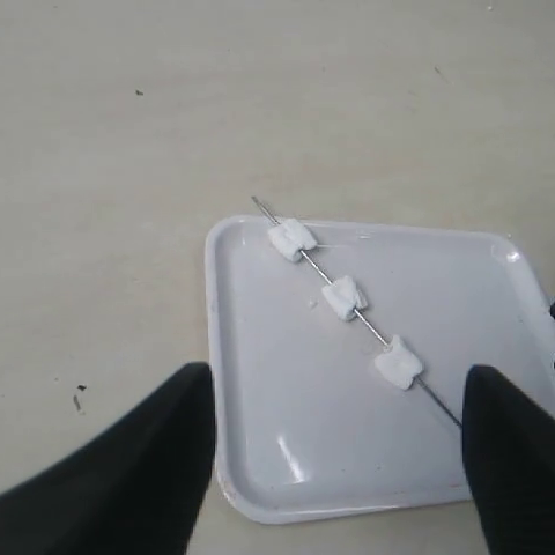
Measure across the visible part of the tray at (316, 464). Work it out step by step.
True span ≈ 19.9 cm
Edges: (384, 225), (416, 507)
Apparent span = √((416 - 384)² + (507 - 225)²) = 284 px
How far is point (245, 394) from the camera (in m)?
0.329
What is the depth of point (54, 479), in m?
0.074
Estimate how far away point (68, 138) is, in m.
0.397
